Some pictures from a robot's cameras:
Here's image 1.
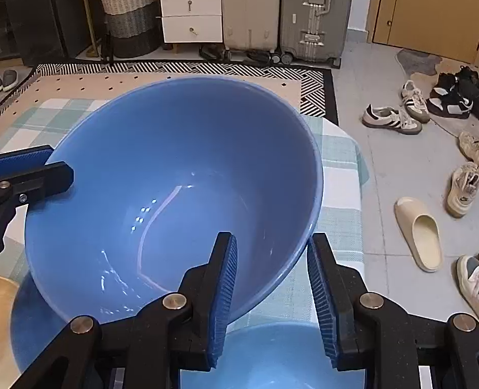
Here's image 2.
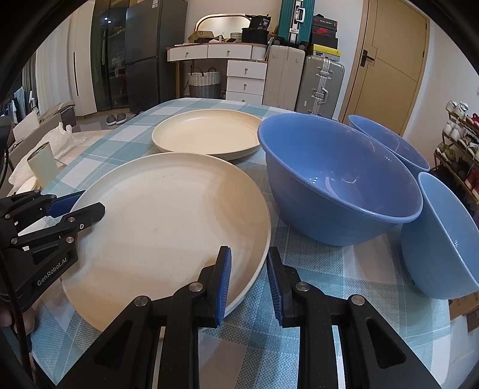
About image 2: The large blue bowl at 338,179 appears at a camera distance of 242 millimetres.
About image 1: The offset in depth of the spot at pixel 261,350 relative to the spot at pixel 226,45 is -1566 millimetres.
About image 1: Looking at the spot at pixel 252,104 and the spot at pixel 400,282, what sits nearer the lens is the spot at pixel 252,104.
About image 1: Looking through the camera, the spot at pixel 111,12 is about 1712 millimetres away.
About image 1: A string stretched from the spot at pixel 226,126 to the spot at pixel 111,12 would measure 2074 millimetres.
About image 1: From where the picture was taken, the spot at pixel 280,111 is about 192 millimetres away.
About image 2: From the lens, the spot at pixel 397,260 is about 181 millimetres away.
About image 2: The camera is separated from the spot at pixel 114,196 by 175 millimetres.
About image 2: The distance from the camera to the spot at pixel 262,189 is 246 millimetres.
